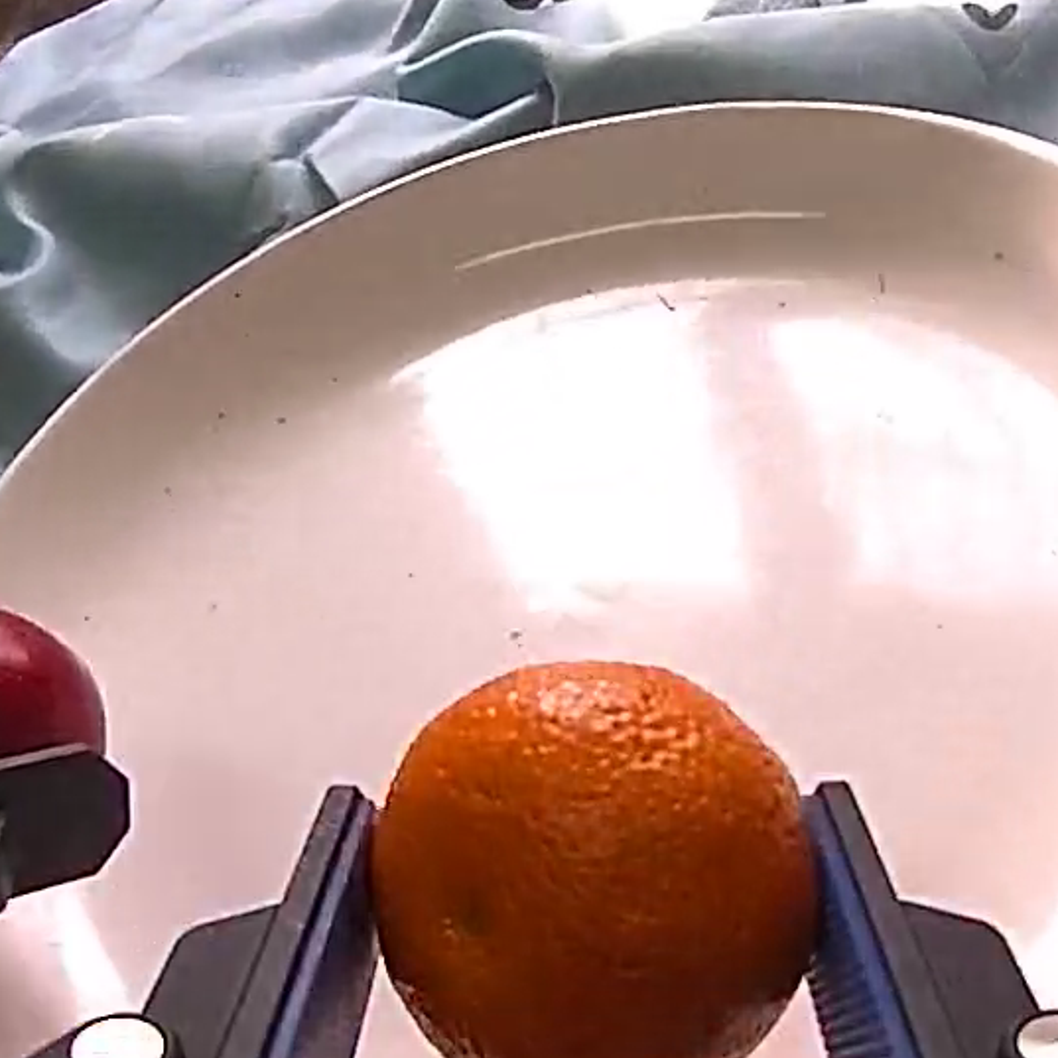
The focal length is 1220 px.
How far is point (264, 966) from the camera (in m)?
0.086
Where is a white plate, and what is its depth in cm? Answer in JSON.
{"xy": [903, 430], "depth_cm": 22.2}
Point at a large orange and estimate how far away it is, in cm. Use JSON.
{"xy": [595, 911], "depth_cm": 9.5}
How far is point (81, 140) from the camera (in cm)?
34.5
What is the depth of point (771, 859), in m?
0.100
